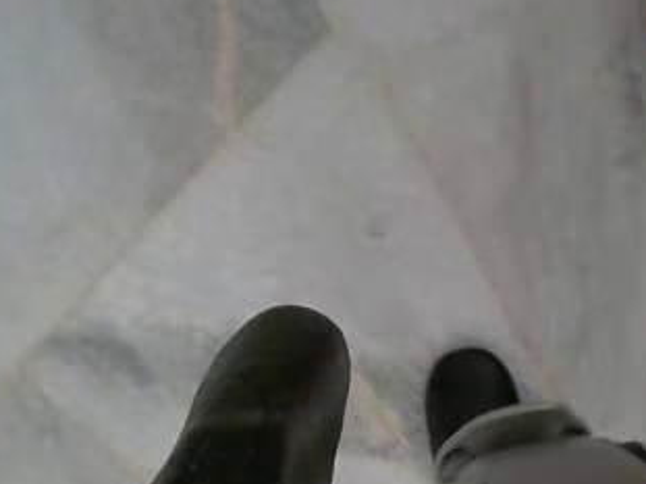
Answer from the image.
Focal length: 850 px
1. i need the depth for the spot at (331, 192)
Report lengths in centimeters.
Approximately 64.4 centimeters.
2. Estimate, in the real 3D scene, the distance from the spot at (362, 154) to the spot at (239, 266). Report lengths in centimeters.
It's about 12.6 centimeters.
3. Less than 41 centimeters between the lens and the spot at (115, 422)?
no
